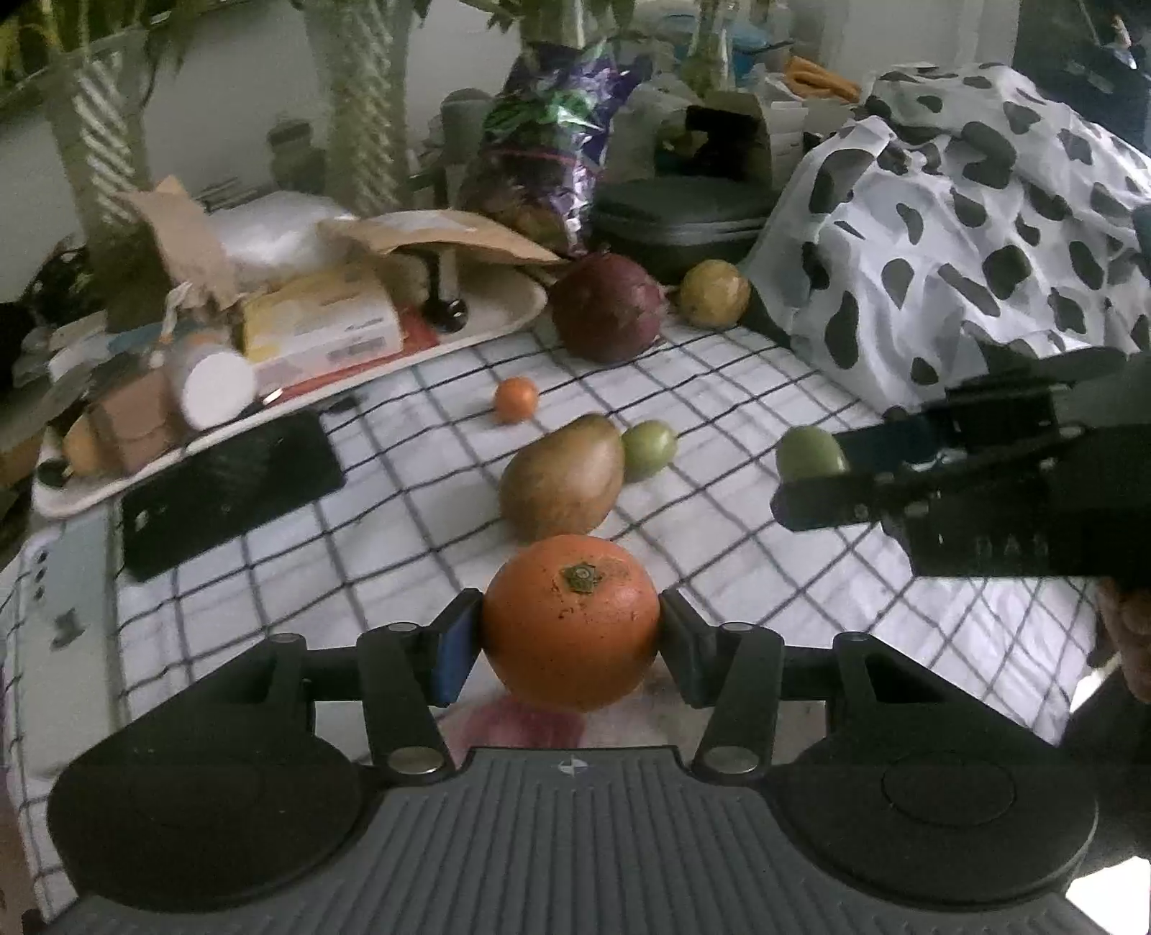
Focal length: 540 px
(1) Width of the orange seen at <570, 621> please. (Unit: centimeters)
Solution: About 4.7 centimeters
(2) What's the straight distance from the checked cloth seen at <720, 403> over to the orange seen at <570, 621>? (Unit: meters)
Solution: About 0.257 meters
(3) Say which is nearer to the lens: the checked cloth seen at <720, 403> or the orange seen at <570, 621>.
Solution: The orange
